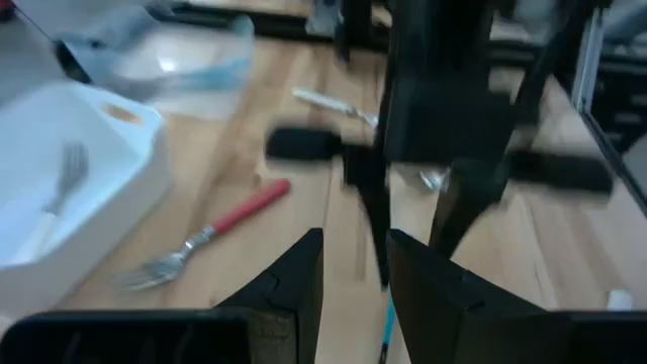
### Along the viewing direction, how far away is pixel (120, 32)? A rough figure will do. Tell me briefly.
From the lens, pixel (120, 32) is about 0.48 metres away.

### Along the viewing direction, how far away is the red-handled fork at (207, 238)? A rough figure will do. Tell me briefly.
From the lens, the red-handled fork at (207, 238) is about 0.31 metres away.

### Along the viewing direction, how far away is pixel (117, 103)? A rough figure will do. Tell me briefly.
From the lens, pixel (117, 103) is about 0.33 metres away.

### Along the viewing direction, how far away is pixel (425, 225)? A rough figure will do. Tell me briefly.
From the lens, pixel (425, 225) is about 0.34 metres away.

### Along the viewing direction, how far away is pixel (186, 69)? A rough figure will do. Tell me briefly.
From the lens, pixel (186, 69) is about 0.51 metres away.

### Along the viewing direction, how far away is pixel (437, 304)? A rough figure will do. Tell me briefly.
From the lens, pixel (437, 304) is about 0.07 metres away.

